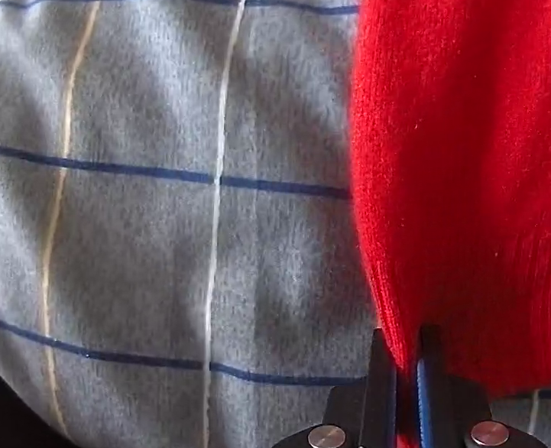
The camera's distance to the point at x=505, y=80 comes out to 0.105 m.
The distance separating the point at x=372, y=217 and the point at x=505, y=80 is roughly 0.050 m.
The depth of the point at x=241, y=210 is 0.121 m.
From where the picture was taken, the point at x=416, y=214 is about 0.106 m away.
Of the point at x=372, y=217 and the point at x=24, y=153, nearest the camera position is the point at x=372, y=217.
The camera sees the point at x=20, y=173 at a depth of 0.125 m.
